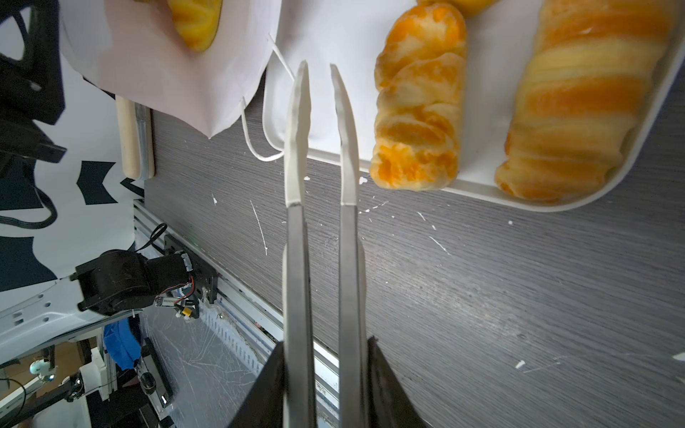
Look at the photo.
- To get rid of the long twisted stick located at (582, 103) with a single half-width crop, which side should I cut away, left or right?
= right
- If the camera may only move in a straight line, which of the long twisted stick located at (582, 103) or the ridged bun located at (196, 22) is the longer trip to bump?
= the ridged bun
- Suppose the long twisted stick located at (582, 103) is dragged straight away from the ridged bun located at (196, 22). Which way does it move in the camera's view, left or right?
= right
- On a round trip from its current spot to the ridged bun located at (196, 22) and back, does the gripper's return leg head left in the camera view?
= no
